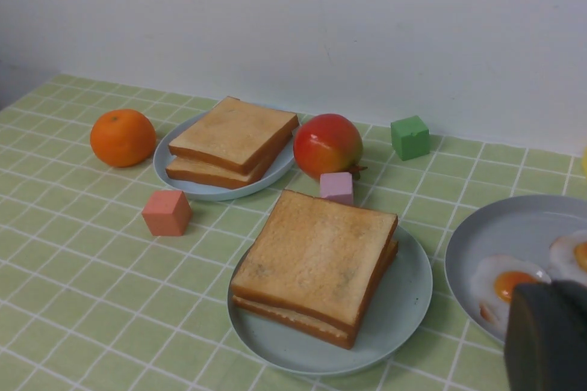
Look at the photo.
Query: In pixel coordinates with the origin at the top-left and y increasing downward, which has the larger y value: the toast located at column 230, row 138 or the coral cube located at column 166, row 212?
Result: The coral cube.
Query: For the coral cube located at column 166, row 212 to come early in a sideways sweep across the picture, which side should the sweep start on, right or left?
Result: Left.
